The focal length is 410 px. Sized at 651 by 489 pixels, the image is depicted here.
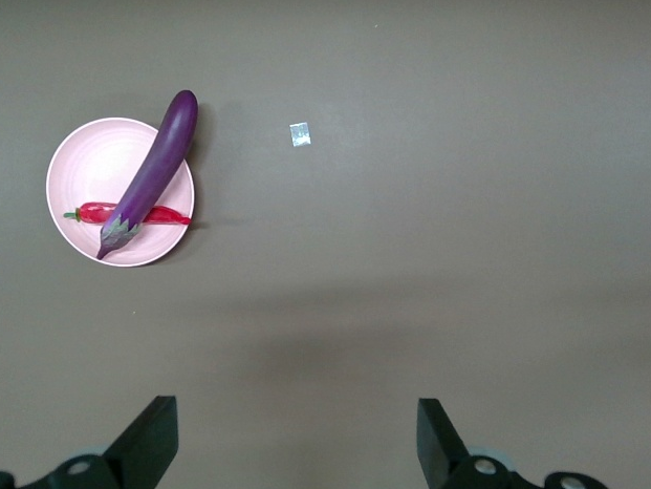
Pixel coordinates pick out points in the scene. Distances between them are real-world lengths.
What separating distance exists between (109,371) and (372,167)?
48.6cm

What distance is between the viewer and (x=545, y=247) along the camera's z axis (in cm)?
57.3

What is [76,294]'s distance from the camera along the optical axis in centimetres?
58.1

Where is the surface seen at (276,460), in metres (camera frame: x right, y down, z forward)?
(-0.075, 0.329, 0.610)

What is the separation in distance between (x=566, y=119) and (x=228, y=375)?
1.962 feet

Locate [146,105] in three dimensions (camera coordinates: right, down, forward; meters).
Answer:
(-0.243, -0.189, 0.552)

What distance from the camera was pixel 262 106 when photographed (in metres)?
0.552

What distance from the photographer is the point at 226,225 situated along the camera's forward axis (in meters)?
0.570

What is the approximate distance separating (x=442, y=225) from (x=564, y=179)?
0.179 m

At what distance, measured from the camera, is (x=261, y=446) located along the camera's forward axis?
0.608 metres

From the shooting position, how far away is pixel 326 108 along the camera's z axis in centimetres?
55.2

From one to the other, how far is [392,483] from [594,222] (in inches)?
19.17

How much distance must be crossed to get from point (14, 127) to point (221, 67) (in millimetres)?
297

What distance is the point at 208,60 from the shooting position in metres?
0.545

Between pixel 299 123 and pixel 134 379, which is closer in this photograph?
pixel 299 123

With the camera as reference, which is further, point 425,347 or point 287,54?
point 425,347

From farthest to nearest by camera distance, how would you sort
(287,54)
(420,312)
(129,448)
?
(420,312) > (287,54) > (129,448)

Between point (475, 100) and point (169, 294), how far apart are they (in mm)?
505

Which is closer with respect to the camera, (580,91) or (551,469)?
(580,91)

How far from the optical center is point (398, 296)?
22.89 inches

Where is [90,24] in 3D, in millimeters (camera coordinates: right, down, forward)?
(-311, -291, 539)

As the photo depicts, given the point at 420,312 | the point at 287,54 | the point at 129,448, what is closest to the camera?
the point at 129,448

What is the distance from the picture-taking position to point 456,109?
552 mm
